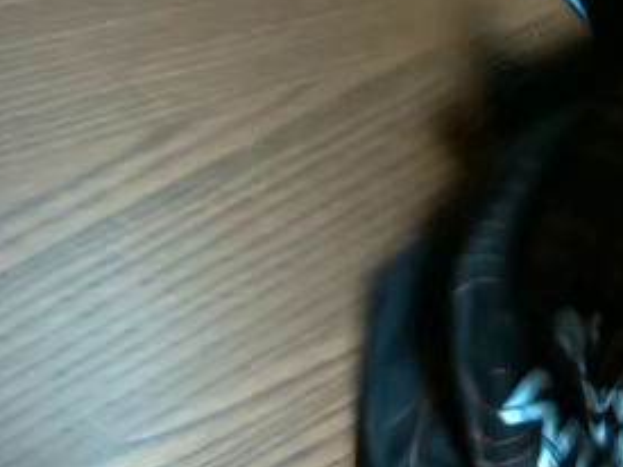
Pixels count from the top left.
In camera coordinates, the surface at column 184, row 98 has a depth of 356 millimeters.
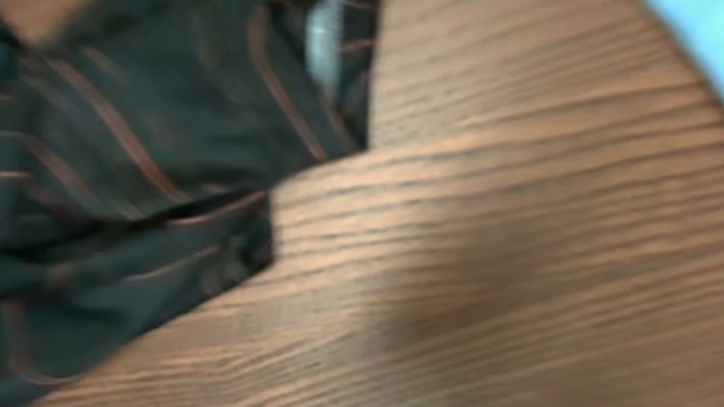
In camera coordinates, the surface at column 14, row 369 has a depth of 272 millimeters.
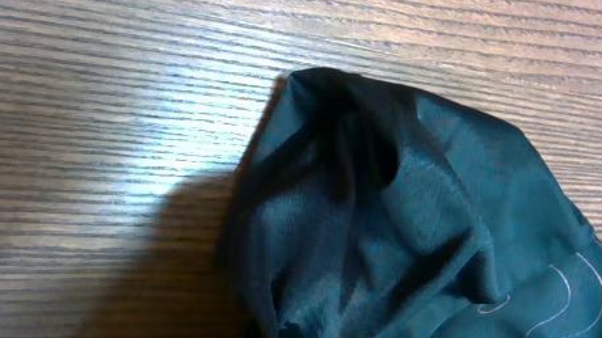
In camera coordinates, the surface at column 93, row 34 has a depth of 133 millimeters.
